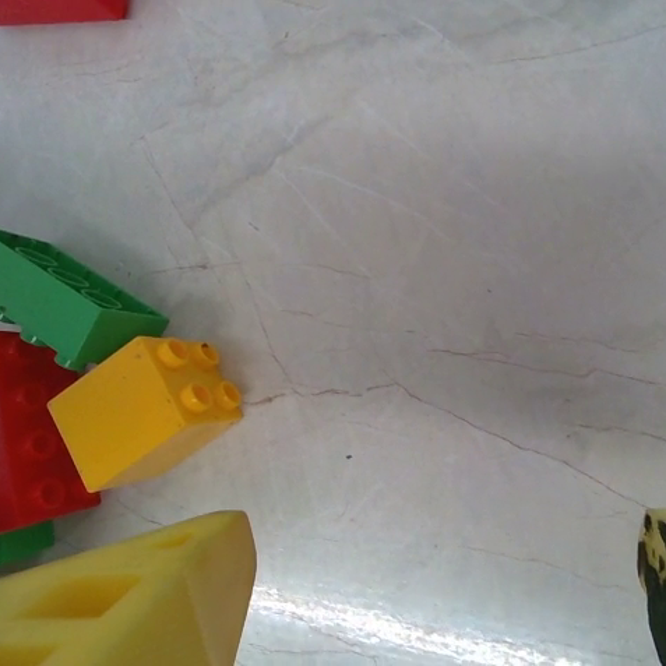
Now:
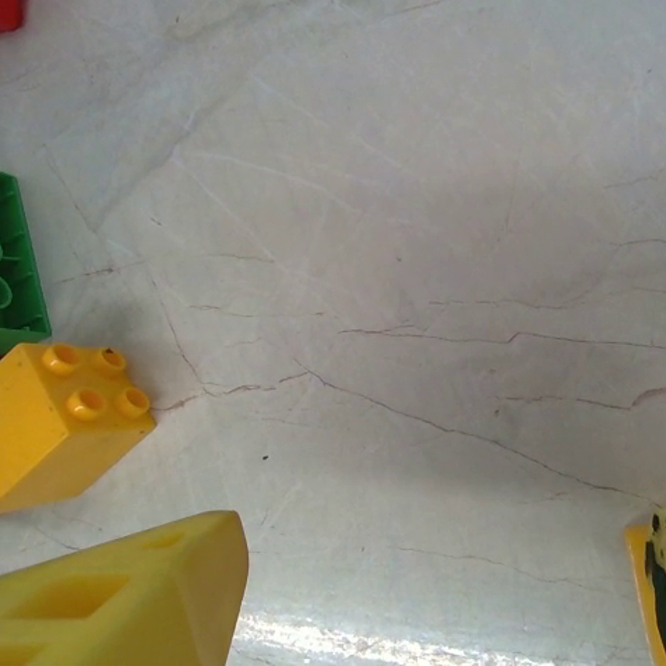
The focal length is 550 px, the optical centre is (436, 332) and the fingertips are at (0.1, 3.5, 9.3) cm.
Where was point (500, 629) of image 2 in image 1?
[555, 625]
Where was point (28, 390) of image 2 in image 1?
[146, 381]
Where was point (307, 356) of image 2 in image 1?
[396, 369]
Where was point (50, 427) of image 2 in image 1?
[167, 417]
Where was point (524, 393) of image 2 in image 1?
[595, 422]
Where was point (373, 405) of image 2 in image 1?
[455, 420]
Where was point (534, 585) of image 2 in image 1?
[589, 589]
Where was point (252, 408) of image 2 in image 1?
[338, 411]
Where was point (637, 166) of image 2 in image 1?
out of view
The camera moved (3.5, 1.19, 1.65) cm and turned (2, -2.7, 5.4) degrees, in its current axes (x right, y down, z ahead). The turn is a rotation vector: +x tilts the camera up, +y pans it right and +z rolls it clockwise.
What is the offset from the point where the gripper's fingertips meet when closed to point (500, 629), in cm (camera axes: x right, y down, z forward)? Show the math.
Match in image 1: (555, 625)
Lens distortion: small
Without the rotation = (555, 625) rotated by (-2, 2.7, -5.4) degrees = (614, 640)
Disparity in x = 614 - 500 = 114 px
Pixels from centre = 614 - 436 = 178 px
Depth = (focal length * move right - pixels from centre * move ahead) / disparity = (550 * 3.5 - 178 * 1.65) / 114 = (1925 - 293.7) / 114 = 1631.3 / 114 = 14.3 cm
Right of the camera = (x - centre x) * depth / focal length = (500 - 436) * 14.3 / 550 = 1.7 cm
Down from the camera = (y - centre y) * depth / focal length = (629 - 332) * 14.3 / 550 = 7.7 cm
Offset = (right, down, depth) - fingertips = (1.7, 7.7, 14.3) - (0.1, 3.5, 9.3) = (1.6, 4.2, 5.0) cm
Between the fingers? no
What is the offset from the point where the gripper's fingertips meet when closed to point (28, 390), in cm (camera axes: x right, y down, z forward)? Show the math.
Match in image 1: (146, 381)
Lens distortion: small
Without the rotation = (146, 381) rotated by (-2, 2.7, -5.4) degrees = (184, 424)
Disparity in x = 184 - 28 = 156 px
Pixels from centre = 184 - 436 = -252 px
Depth = (focal length * move right - pixels from centre * move ahead) / disparity = (550 * 3.5 - (-252) * 1.65) / 156 = (1925 - (-415.8)) / 156 = 2340.8 / 156 = 15.0 cm
Right of the camera: about -11.3 cm
Down from the camera: about 1.6 cm
Offset = (right, down, depth) - fingertips = (-11.3, 1.6, 15.0) - (0.1, 3.5, 9.3) = (-11.4, -1.9, 5.7) cm
Between the fingers? no
